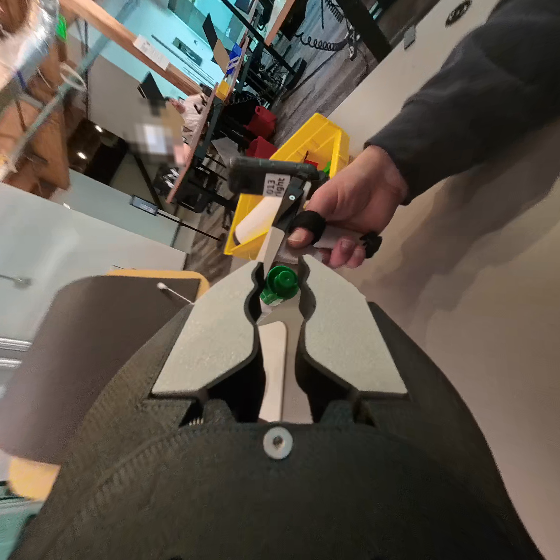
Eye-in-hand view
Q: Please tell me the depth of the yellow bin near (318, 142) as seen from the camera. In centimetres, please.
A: 46.6
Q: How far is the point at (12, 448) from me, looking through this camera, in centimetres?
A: 33.8
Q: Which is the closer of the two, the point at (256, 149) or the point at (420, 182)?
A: point at (420, 182)
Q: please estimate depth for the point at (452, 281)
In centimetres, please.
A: 25.2
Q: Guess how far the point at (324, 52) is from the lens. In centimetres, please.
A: 265.5
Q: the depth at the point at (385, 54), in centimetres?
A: 134.0
